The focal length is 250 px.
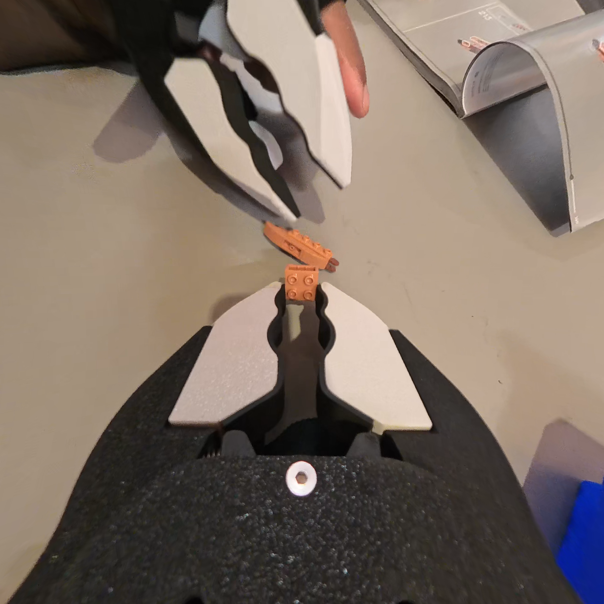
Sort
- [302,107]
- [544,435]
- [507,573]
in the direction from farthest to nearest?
1. [544,435]
2. [302,107]
3. [507,573]

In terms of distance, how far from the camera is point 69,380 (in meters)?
0.143

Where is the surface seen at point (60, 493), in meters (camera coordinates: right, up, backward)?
(-0.122, -0.097, -0.128)

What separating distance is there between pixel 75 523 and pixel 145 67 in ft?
0.599

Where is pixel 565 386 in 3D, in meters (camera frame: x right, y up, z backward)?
(0.163, -0.052, -0.156)

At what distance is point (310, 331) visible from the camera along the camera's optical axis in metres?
0.158

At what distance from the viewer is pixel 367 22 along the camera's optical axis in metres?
0.239

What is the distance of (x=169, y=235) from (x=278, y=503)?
0.171m

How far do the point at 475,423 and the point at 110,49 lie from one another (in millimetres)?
332

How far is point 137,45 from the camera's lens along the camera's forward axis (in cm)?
12.4

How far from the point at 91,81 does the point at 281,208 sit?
0.210 m

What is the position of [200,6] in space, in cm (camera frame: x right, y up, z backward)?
(-4.6, 13.3, -11.4)

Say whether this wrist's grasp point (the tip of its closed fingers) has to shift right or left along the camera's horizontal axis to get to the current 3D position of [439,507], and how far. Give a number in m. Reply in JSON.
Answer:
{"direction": "right", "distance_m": 0.026}

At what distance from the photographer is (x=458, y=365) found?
0.515 ft

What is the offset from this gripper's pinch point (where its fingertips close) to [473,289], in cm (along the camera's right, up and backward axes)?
(11.7, 0.0, -2.7)

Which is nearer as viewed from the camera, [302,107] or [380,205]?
[302,107]

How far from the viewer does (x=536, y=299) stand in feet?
0.563

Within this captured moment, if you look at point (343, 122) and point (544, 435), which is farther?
point (544, 435)

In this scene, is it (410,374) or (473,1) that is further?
(473,1)

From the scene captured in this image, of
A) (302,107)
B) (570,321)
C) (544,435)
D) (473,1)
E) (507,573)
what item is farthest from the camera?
(473,1)

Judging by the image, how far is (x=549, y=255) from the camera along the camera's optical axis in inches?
7.14

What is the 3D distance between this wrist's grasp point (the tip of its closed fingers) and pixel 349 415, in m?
0.087

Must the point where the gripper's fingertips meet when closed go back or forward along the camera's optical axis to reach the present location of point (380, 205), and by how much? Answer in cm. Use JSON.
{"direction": "forward", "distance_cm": 4.2}

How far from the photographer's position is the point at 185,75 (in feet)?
0.403

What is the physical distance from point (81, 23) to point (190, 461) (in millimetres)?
304

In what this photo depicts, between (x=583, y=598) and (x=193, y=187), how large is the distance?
295 millimetres

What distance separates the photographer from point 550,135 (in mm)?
212
